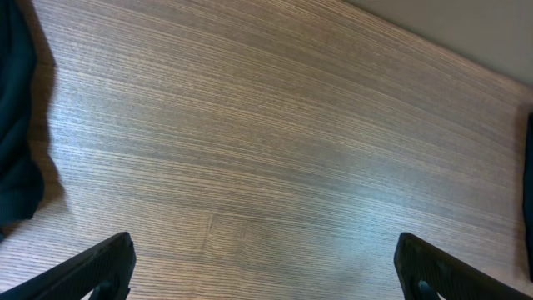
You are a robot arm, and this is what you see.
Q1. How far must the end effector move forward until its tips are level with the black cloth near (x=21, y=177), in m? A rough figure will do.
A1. 0.11 m

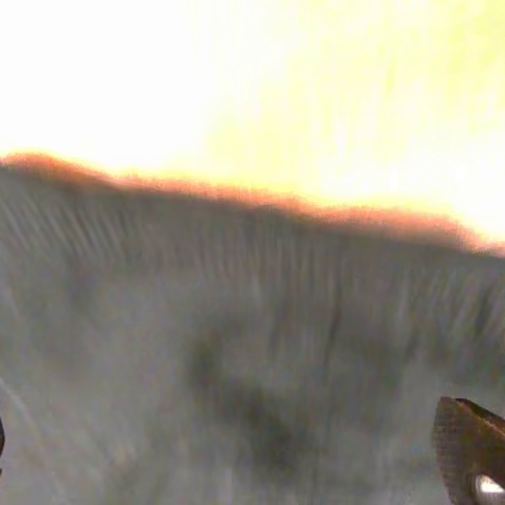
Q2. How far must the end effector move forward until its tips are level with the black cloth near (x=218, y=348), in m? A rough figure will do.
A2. 0.04 m

